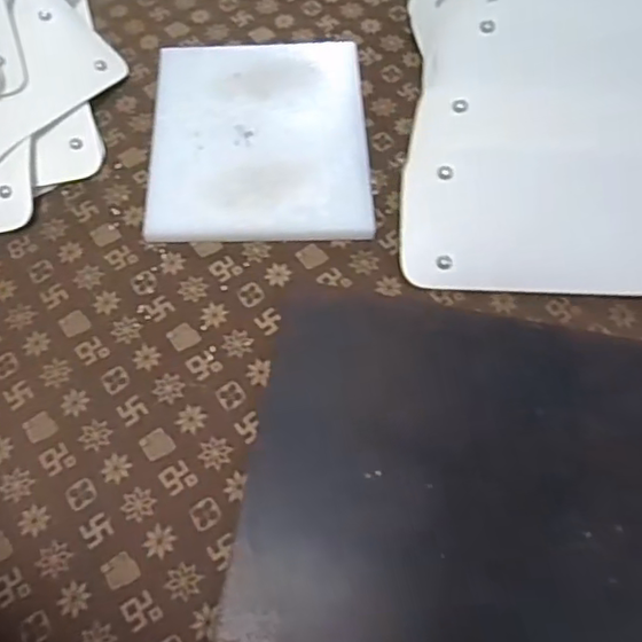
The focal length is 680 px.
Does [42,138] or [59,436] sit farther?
[42,138]

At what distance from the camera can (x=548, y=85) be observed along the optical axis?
2.032 feet

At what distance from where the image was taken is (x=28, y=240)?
581 mm

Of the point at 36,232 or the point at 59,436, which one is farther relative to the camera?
the point at 36,232

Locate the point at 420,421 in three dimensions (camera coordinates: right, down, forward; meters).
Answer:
(0.068, 0.076, 0.536)

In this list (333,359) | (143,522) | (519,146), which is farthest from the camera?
(519,146)

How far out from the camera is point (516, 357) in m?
0.570

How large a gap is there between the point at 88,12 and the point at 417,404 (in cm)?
55.0

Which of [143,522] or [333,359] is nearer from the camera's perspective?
[143,522]

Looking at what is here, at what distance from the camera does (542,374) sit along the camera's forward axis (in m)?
0.564

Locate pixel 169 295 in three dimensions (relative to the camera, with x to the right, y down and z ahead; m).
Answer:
(-0.136, -0.023, 0.567)

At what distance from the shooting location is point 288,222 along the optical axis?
0.592 meters

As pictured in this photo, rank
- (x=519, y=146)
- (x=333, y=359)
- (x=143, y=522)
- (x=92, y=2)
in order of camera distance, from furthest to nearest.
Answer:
(x=92, y=2) > (x=519, y=146) > (x=333, y=359) > (x=143, y=522)

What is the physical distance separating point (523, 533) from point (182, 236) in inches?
13.99

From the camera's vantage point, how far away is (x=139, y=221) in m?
0.601

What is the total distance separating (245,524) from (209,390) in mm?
109

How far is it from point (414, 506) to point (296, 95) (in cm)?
39.8

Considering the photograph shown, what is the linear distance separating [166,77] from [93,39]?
0.092 metres

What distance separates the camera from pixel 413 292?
0.591 meters

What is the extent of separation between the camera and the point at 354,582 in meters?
0.467

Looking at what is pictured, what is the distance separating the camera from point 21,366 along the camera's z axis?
1.713ft

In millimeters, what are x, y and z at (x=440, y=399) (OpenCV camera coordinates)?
(85, 60, 545)

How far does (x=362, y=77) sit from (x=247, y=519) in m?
0.453
